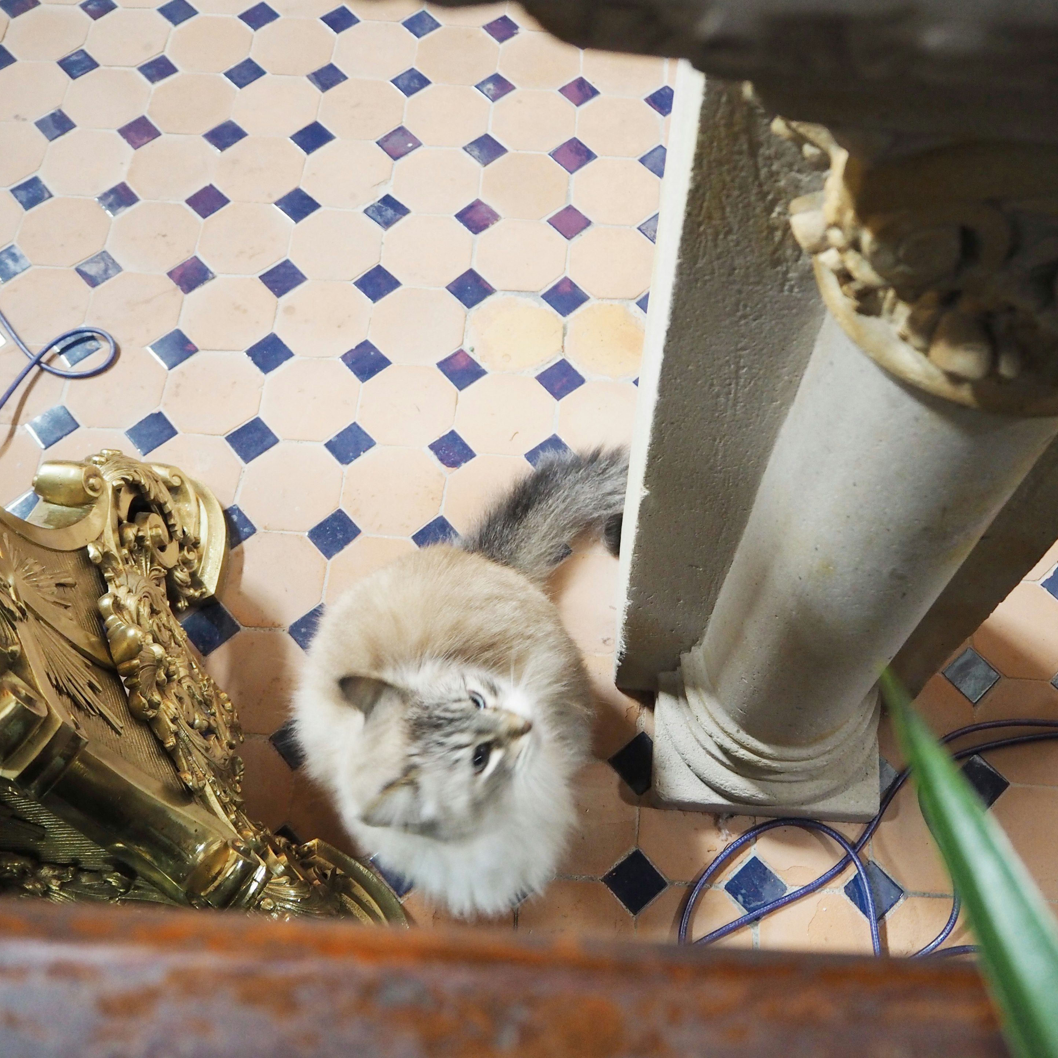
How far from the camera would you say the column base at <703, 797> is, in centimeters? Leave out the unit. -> 84.6
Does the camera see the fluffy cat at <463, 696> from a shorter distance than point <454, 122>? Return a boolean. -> True
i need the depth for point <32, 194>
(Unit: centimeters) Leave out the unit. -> 114.3
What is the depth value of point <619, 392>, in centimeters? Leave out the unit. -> 104.9
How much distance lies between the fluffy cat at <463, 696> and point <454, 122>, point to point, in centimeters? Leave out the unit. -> 77.0
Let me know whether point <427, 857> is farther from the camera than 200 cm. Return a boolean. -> False
